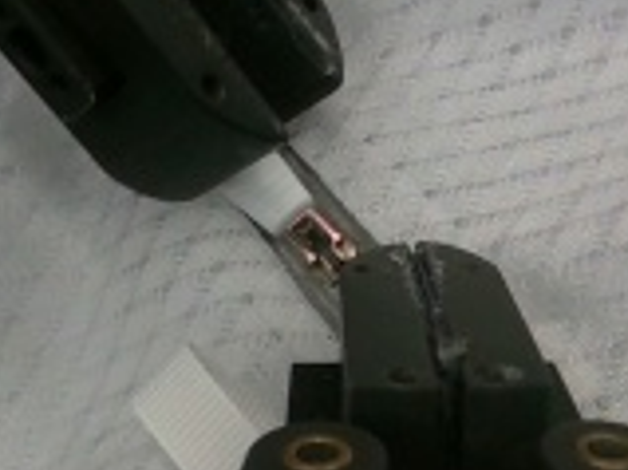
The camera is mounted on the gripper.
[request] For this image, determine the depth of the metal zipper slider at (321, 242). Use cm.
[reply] Around 11.1 cm.
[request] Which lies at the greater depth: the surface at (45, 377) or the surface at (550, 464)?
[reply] The surface at (45, 377).
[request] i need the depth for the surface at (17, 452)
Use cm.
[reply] Around 12.6 cm.
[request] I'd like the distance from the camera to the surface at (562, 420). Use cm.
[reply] Around 7.8 cm.
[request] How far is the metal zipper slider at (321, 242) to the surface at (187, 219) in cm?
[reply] Around 3.1 cm.
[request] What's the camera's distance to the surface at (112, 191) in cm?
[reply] Around 14.1 cm.
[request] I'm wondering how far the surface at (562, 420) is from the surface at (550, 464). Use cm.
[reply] Around 1.3 cm.
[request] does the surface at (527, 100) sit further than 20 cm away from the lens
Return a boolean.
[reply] False
